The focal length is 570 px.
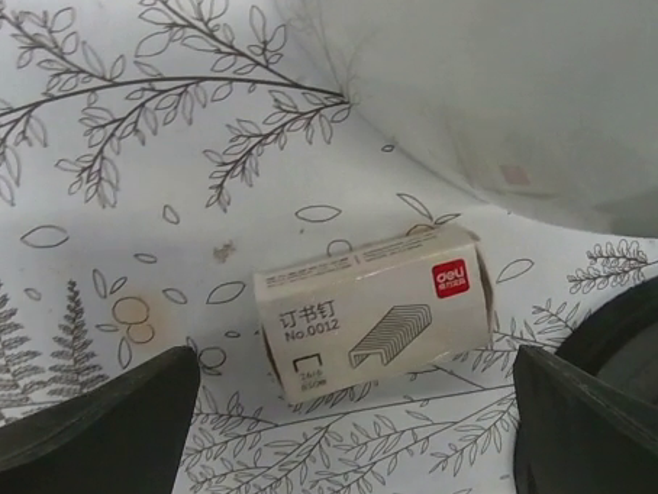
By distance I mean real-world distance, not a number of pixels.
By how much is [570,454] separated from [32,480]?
9.1cm

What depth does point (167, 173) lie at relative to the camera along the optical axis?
14.2 cm

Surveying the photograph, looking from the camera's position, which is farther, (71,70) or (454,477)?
(454,477)

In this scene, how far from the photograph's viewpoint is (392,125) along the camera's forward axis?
0.468 feet

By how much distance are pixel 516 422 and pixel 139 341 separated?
11.3 centimetres

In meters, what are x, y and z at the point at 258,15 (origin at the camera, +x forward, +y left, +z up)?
(0.136, 0.016, 0.053)

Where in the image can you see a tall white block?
(548, 64)

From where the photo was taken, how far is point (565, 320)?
164mm

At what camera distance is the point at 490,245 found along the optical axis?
0.511ft

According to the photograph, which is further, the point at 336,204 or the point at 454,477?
the point at 454,477

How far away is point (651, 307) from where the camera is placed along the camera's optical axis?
0.508ft

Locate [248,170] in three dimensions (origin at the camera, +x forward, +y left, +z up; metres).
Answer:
(0.144, 0.020, 0.019)

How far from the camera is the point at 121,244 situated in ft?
0.473

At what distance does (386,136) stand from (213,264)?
5.5 centimetres

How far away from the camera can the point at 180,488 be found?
16.2 cm

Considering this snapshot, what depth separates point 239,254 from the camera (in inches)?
5.84

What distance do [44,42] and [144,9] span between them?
0.076 feet

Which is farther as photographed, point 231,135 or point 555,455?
point 231,135

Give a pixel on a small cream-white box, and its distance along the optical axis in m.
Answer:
(374,313), 0.138 m
